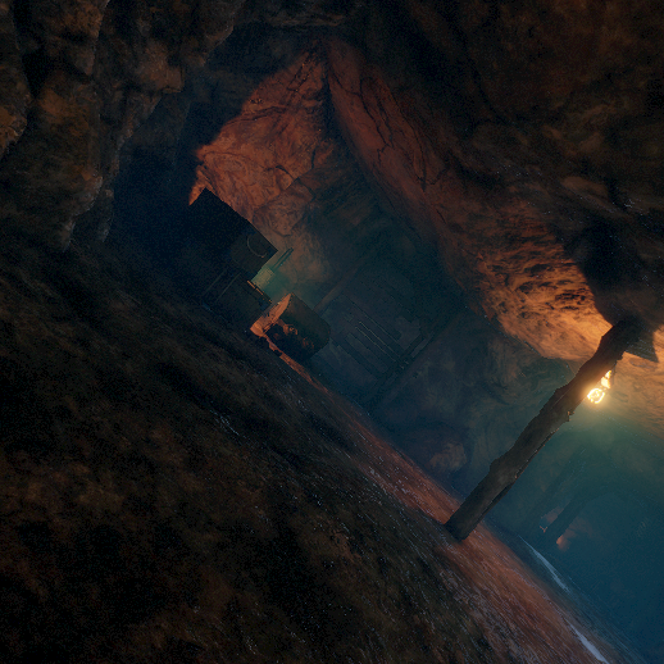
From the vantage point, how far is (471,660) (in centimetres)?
327

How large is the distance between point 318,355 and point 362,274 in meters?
3.03

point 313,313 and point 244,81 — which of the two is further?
point 313,313

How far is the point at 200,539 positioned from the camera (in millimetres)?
2239

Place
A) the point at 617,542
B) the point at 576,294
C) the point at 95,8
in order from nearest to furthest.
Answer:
the point at 95,8, the point at 576,294, the point at 617,542

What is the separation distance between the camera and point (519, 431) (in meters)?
14.4

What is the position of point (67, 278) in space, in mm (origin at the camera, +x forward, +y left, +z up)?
(3843, 2481, 507)

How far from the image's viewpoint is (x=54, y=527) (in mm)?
1640

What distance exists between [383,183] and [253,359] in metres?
6.87

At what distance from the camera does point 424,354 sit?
41.5 feet

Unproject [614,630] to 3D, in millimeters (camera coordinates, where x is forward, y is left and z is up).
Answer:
(12972, -8701, -9139)

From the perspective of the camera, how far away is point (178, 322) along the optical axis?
17.9ft

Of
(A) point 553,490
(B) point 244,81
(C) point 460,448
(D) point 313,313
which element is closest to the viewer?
(B) point 244,81

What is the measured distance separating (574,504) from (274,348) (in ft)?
55.1

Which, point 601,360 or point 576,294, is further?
point 576,294

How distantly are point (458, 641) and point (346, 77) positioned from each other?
338 inches

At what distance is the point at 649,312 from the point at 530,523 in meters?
12.2

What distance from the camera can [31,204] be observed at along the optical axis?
3.76 m

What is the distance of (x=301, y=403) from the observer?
6.53 meters

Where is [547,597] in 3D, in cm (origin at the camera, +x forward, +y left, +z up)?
(851, -437, -536)

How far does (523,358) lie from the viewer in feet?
41.5

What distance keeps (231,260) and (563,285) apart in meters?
6.44
